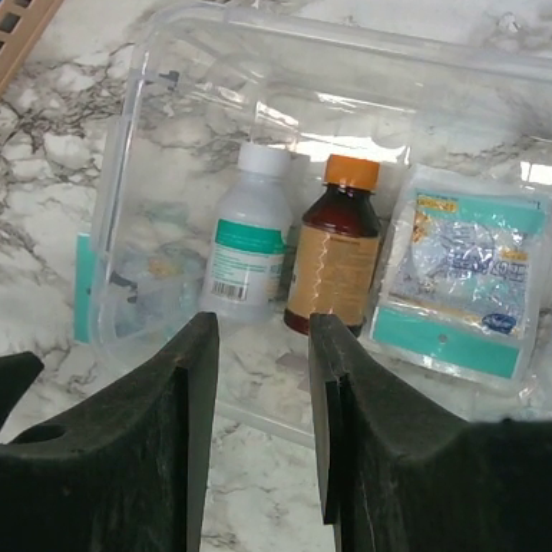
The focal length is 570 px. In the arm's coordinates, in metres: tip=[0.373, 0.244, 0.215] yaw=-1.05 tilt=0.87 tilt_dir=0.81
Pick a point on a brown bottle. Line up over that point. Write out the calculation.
Brown bottle: at (339, 235)
Spot straight below the gripper: (366, 272)
Error right in the picture ≈ -0.013 m
Error up in the picture ≈ 0.020 m
Picture right, in the arm's axes = (cos(yaw), sin(yaw)) = (cos(-1.05), sin(-1.05)) = (0.498, -0.867)
Picture up, in the arm's axes = (-sin(yaw), cos(yaw)) = (0.867, 0.498)
Move = error right · picture right + error up · picture up = -0.013 · (0.498, -0.867) + 0.020 · (0.867, 0.498) = (0.011, 0.021) m
Target = tip + move = (0.373, 0.244) + (0.011, 0.021) = (0.384, 0.265) m
Length of the move = √(0.011² + 0.021²) = 0.024 m
Lined up before moving (within 0.02 m)? 0.024 ≥ 0.02, so no
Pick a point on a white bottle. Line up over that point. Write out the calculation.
White bottle: at (253, 211)
Spot straight below the gripper: (366, 272)
Error right in the picture ≈ -0.060 m
Error up in the picture ≈ 0.033 m
Picture right, in the arm's axes = (cos(yaw), sin(yaw)) = (cos(-1.05), sin(-1.05)) = (0.498, -0.867)
Picture up, in the arm's axes = (-sin(yaw), cos(yaw)) = (0.867, 0.498)
Move = error right · picture right + error up · picture up = -0.060 · (0.498, -0.867) + 0.033 · (0.867, 0.498) = (-0.001, 0.068) m
Target = tip + move = (0.373, 0.244) + (-0.001, 0.068) = (0.372, 0.312) m
Length of the move = √((-0.001)² + 0.068²) = 0.068 m
Lined up before moving (within 0.02 m)? 0.068 ≥ 0.02, so no
